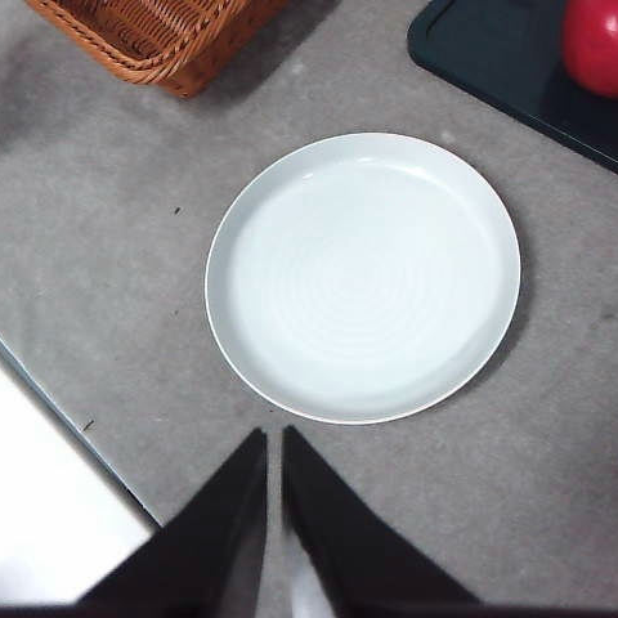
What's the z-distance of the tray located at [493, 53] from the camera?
15.2 in
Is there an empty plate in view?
yes
